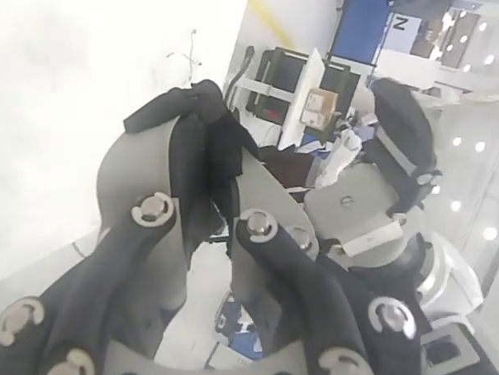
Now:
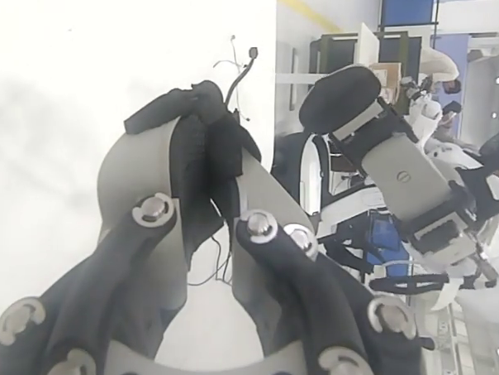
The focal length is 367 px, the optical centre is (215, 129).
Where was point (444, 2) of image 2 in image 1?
[386, 49]
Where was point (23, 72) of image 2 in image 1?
out of view
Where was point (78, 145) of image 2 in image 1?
out of view
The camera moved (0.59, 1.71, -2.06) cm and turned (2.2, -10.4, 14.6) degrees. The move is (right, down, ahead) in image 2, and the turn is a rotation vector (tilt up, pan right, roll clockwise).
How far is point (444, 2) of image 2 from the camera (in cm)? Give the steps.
In image 1: (386, 49)
Lens distortion: small
Without the rotation = (386, 49) rotated by (-2.2, 10.4, -14.6) degrees = (445, 3)
Disparity in x = 445 - 444 = 1 px, too small to triangulate
Depth: about 550.3 cm
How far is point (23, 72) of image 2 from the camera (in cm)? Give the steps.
In image 1: out of view, so can't triangulate
Depth: about 24.0 cm
